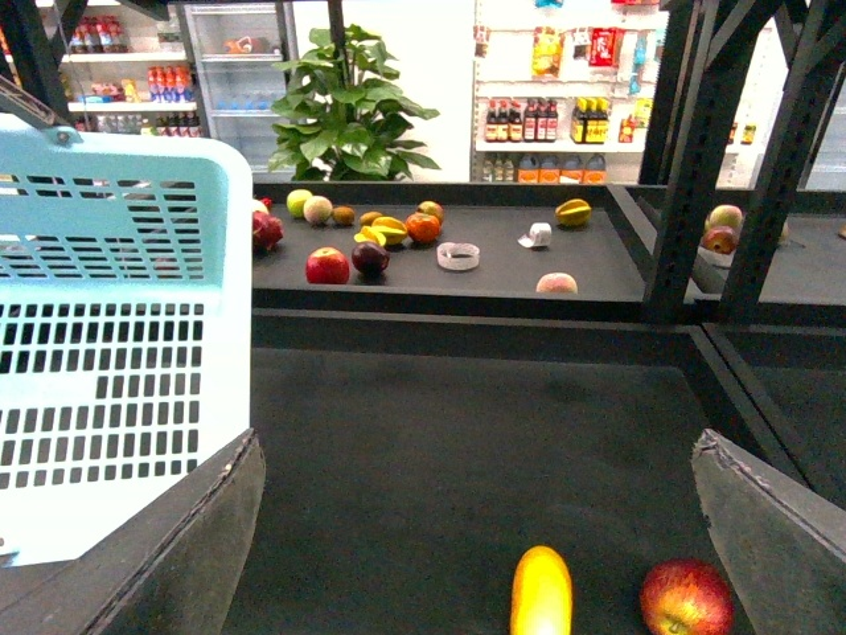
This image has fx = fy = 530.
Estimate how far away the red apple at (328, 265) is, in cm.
110.8
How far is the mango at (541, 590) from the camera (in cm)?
49.4
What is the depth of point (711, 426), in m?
0.74
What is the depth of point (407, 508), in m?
0.63
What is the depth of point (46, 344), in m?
0.46
